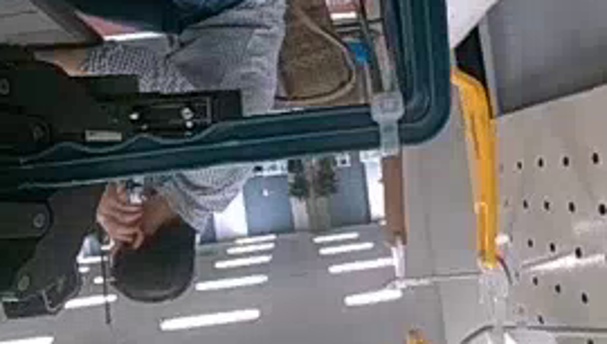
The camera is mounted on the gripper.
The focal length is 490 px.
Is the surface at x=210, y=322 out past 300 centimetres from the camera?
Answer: yes
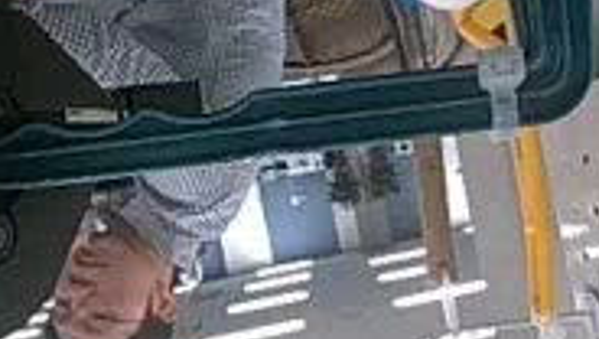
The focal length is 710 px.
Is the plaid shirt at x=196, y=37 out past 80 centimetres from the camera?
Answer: yes
